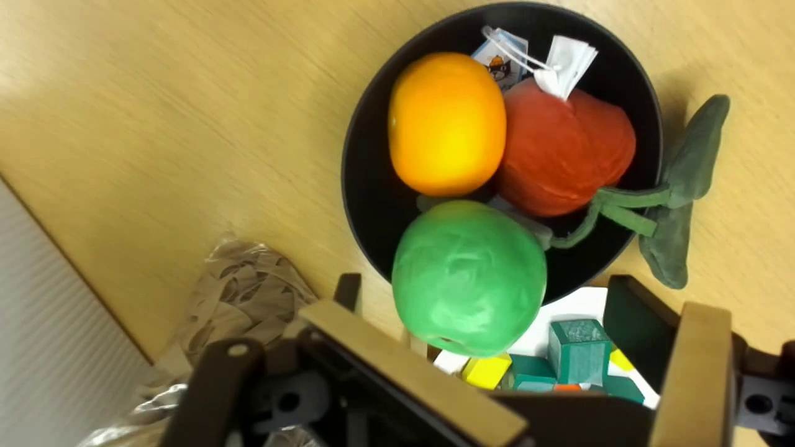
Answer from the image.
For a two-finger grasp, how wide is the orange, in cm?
6cm or so.
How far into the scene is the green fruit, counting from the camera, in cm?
About 20cm.
